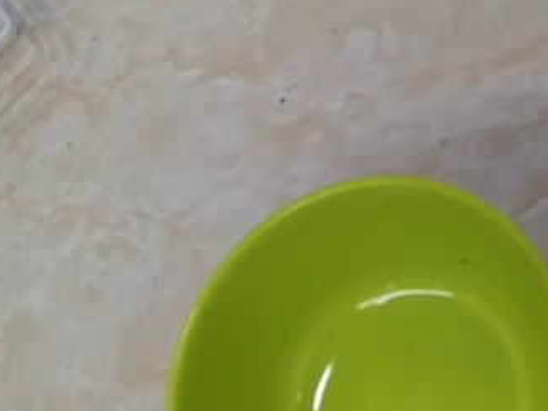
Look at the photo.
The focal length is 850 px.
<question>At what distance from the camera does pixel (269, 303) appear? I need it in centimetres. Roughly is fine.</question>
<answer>25 cm</answer>
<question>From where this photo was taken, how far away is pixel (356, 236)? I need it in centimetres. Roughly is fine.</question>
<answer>24 cm</answer>
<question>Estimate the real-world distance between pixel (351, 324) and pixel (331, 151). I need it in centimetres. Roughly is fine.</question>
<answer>9 cm</answer>
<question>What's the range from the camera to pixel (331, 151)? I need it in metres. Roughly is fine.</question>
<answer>0.32 m</answer>
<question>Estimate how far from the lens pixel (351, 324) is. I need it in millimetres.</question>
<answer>255 mm</answer>
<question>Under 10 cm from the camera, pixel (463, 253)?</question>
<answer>no</answer>
